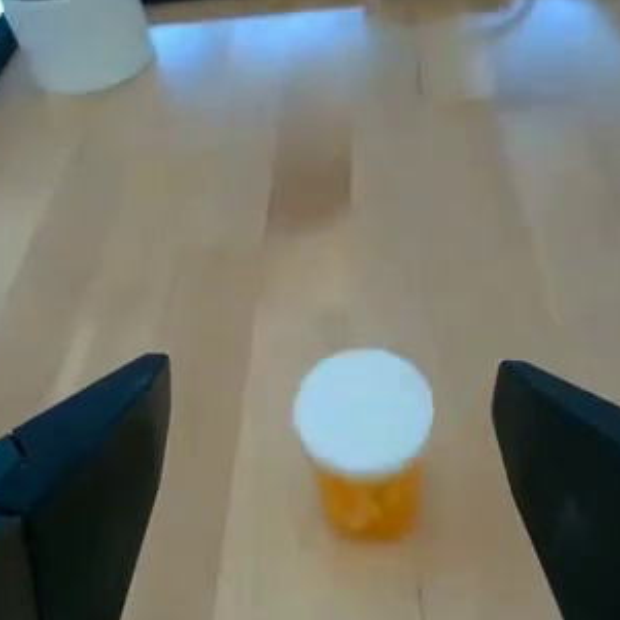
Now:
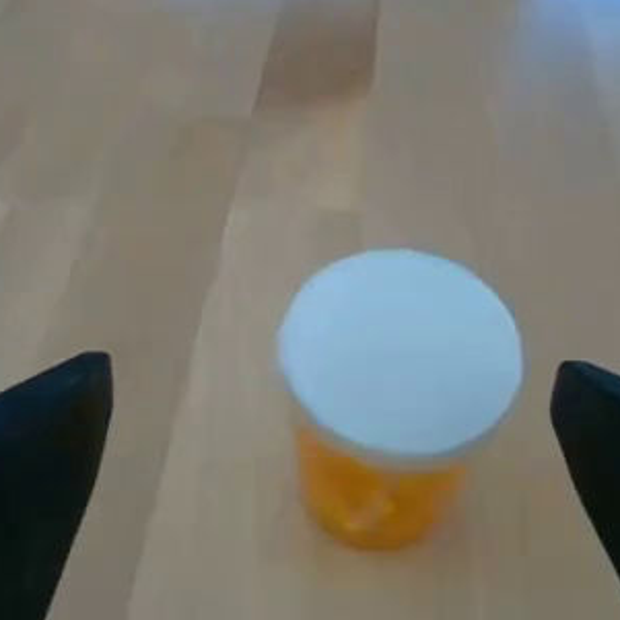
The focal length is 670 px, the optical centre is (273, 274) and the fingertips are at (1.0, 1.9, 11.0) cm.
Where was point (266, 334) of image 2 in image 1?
[287, 403]
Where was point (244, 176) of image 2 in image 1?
[262, 287]
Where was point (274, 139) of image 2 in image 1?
[282, 254]
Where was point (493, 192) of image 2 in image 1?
[445, 282]
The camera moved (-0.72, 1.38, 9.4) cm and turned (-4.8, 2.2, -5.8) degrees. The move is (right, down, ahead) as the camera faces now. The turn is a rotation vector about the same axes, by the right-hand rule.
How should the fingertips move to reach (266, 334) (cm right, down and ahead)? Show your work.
Match in image 1: (287, 403)
Lens distortion: small, but there's too little parallax to triangulate reliably
Depth by eye: about 20.8 cm
Right of the camera = (x - centre x) * depth / focal length = (266 - 273) * 20.8 / 670 = -0.2 cm
Down from the camera = (y - centre y) * depth / focal length = (334 - 274) * 20.8 / 670 = 1.9 cm
Offset = (right, down, depth) - fingertips = (-0.2, 1.9, 20.8) - (1.0, 1.9, 11.0) = (-1.2, 0.0, 9.8) cm
Would closing now pinch that exact spot? no
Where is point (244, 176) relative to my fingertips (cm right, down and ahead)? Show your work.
Match in image 1: (262, 287)
Lens distortion: small
Without the rotation = (262, 287) rotated by (4.8, -2.2, 5.8) degrees = (238, 228)
Disparity in y = 228 - 176 = 52 px
Pixels from centre = 228 - 274 = -46 px
Depth = (focal length * move down - pixels from centre * move ahead) / disparity = (670 * 1.38 - (-46) * 9.4) / 52 = (924.6 - (-432.4)) / 52 = 1357 / 52 = 26.1 cm
Right of the camera = (x - centre x) * depth / focal length = (244 - 273) * 26.1 / 670 = -1.1 cm
Down from the camera = (y - centre y) * depth / focal length = (176 - 274) * 26.1 / 670 = -3.8 cm
Offset = (right, down, depth) - fingertips = (-1.1, -3.8, 26.1) - (1.0, 1.9, 11.0) = (-2.1, -5.7, 15.1) cm
Would closing now pinch that exact spot? no
